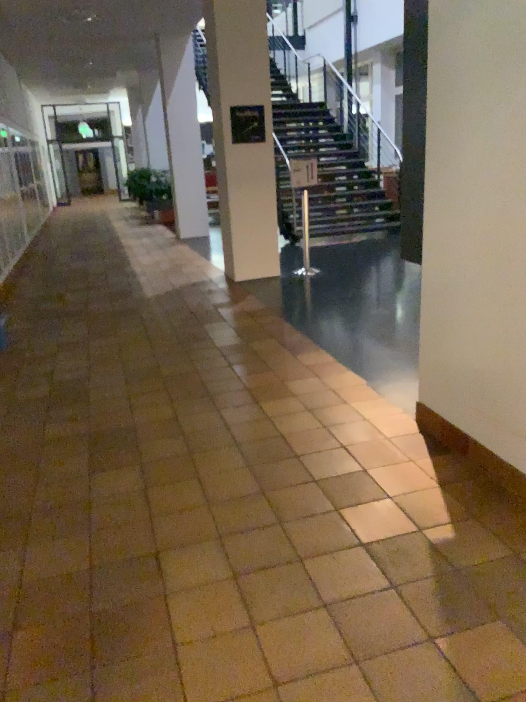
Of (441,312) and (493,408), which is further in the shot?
(441,312)

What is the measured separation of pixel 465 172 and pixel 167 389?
89.9 inches

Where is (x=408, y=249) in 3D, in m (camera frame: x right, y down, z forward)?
(0.77, -0.49, 3.10)

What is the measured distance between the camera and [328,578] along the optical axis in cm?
208

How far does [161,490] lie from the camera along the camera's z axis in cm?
270

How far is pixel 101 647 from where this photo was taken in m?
1.85

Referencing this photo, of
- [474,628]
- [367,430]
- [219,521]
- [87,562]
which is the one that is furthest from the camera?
[367,430]

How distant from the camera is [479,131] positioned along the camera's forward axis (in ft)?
7.84

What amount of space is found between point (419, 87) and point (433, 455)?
177cm

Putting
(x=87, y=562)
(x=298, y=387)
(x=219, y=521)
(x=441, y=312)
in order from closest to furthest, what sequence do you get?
(x=87, y=562), (x=219, y=521), (x=441, y=312), (x=298, y=387)

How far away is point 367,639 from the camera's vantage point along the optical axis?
1808mm

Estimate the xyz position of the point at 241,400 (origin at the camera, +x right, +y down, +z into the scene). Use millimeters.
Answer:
(-129, 354, 3641)

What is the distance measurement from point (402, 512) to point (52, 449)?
6.20 ft

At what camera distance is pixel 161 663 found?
1771mm

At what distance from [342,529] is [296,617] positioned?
1.63 ft

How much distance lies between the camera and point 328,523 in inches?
93.7

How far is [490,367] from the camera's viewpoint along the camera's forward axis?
255 cm

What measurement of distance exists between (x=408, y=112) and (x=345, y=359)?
184cm

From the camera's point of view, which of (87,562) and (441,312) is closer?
(87,562)

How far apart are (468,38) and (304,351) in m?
2.52

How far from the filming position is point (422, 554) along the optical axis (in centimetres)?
216

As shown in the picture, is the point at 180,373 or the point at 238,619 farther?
the point at 180,373

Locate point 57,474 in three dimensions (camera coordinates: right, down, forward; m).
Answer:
(-1.02, 0.65, 2.92)
